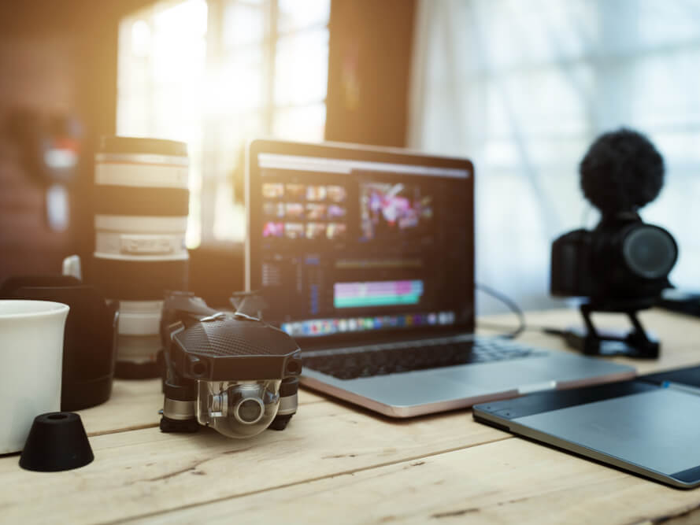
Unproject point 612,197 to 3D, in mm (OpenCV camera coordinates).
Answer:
(408, -101, 954)

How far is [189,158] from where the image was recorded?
710mm

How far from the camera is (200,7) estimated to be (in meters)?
3.67

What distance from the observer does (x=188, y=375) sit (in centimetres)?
46

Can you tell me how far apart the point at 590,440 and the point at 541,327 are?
0.68 m

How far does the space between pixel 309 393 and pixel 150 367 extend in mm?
185

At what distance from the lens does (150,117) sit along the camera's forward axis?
15.1ft

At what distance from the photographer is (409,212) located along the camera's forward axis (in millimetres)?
918

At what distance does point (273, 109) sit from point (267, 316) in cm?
273

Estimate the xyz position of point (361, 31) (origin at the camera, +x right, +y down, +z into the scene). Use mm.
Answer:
(46, -971, 2576)

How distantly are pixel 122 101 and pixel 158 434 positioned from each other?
4.36 metres

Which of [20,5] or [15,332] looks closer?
[15,332]

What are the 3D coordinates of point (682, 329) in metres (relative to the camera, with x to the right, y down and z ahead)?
(0.66, 0.13, 1.22)

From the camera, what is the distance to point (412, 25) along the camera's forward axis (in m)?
2.64

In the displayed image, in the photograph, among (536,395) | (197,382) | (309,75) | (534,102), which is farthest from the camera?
(309,75)

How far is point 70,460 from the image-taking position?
1.44 feet

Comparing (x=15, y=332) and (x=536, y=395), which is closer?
(x=15, y=332)

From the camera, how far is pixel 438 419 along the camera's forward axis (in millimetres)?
593

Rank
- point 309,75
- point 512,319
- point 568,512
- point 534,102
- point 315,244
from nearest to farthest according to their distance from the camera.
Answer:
point 568,512 → point 315,244 → point 512,319 → point 534,102 → point 309,75

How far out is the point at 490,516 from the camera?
393 millimetres

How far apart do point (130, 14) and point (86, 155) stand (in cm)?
89

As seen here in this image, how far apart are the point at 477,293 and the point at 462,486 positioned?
1.86 m

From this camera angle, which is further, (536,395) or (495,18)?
(495,18)
